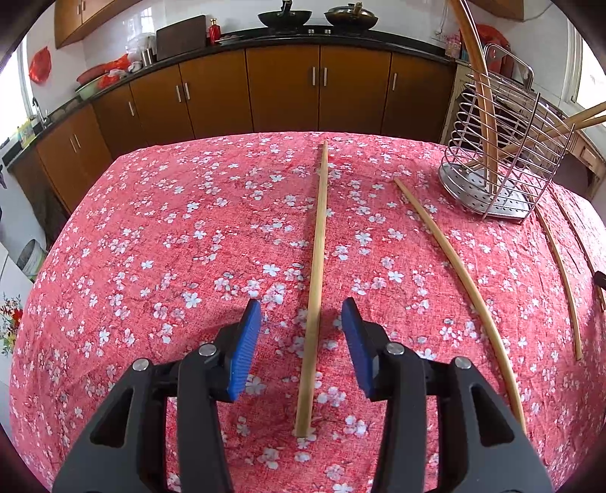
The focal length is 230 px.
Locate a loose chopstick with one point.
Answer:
(471,286)

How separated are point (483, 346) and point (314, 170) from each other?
0.200 metres

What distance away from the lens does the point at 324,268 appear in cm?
14.5

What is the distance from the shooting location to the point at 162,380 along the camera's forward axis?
0.061m

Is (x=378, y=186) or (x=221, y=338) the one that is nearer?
(x=221, y=338)

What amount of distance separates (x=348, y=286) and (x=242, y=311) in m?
0.064

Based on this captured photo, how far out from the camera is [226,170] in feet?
0.709

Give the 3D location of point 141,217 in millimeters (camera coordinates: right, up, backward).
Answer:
(-147, 26, -177)

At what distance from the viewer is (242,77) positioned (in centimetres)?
94.9

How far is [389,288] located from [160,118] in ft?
5.001

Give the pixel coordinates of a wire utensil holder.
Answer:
(504,167)

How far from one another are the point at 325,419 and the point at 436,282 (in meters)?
0.109

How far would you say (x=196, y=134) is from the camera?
119.2 cm

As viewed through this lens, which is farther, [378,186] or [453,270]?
[378,186]

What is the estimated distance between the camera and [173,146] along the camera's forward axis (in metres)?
0.265

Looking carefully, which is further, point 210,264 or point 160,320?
point 210,264

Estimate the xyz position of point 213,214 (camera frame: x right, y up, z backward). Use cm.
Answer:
(-7.2, 2.5, -17.7)

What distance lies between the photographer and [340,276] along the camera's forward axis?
0.141 metres

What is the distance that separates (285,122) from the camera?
1181 millimetres

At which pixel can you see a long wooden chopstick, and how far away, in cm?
(317, 258), 14.5 cm
